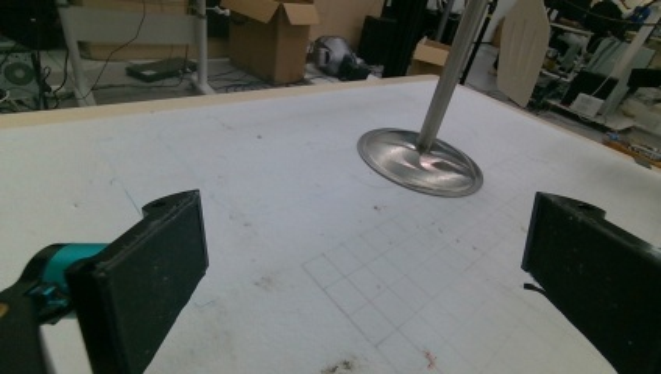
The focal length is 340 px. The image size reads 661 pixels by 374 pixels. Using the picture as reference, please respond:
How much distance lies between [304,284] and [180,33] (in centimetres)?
196.7

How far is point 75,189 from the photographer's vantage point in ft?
0.828

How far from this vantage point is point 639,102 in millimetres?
3417

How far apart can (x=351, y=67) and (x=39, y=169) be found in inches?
96.94

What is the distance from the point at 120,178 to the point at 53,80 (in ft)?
6.545

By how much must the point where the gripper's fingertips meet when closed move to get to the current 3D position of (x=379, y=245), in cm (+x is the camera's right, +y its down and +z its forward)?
(2.9, 3.8, 15.2)

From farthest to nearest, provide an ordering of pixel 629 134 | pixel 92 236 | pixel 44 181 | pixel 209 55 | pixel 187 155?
pixel 629 134 → pixel 209 55 → pixel 187 155 → pixel 44 181 → pixel 92 236

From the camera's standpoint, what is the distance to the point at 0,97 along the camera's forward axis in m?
1.198

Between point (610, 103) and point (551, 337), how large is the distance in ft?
12.083

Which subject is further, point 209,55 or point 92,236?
point 209,55

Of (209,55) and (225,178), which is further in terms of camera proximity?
(209,55)

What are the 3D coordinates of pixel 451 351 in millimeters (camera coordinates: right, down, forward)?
(72, 98, 201)

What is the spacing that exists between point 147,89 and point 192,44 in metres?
0.361

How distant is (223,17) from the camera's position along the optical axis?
241.9 centimetres

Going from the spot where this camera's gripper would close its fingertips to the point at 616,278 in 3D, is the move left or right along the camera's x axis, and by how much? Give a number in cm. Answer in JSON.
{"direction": "right", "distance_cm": 4.3}

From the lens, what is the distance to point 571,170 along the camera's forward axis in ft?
1.534

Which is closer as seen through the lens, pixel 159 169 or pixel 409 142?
pixel 159 169

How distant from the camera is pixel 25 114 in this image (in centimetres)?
32.3

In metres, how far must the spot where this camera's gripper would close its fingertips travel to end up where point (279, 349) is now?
0.112

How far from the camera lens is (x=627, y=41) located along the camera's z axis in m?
3.063

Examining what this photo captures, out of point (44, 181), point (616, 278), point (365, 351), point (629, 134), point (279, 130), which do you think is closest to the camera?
point (616, 278)

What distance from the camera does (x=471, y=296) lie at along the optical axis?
0.786 ft

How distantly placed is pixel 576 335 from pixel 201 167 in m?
0.318

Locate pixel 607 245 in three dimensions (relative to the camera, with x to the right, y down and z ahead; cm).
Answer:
(5.2, 1.1, 6.3)

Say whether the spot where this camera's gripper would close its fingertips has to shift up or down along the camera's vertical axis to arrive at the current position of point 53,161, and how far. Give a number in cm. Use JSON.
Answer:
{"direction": "up", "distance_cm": 2.8}

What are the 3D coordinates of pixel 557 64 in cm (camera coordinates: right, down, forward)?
(229.4, -124.0, 339.7)

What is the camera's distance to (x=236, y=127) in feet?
1.257
